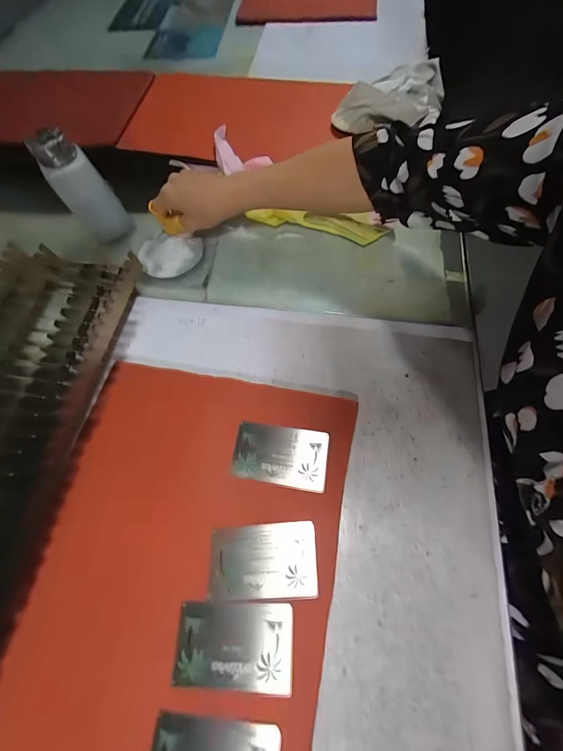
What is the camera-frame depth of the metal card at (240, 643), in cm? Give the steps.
Edge pixels: (176, 651), (293, 651)
Real span across the line of sight ~ 8.7 cm
Span in the image = 293 - 176 = 117 px
Focal length ~ 310 px
Depth = focal length * real span / span in the image = 310 * 8.7 / 117 = 23.1 cm
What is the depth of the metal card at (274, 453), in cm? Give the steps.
Edge pixels: (233, 451), (327, 465)
Real span across the line of sight ~ 8.8 cm
Span in the image = sqrt((327 - 233)**2 + (465 - 451)**2) = 95 px
Depth = focal length * real span / span in the image = 310 * 8.8 / 95 = 28.7 cm
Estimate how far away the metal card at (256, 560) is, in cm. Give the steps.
Edge pixels: (210, 560), (316, 560)
Real span across the line of sight ~ 8.6 cm
Span in the image = 316 - 210 = 106 px
Depth = focal length * real span / span in the image = 310 * 8.6 / 106 = 25.2 cm
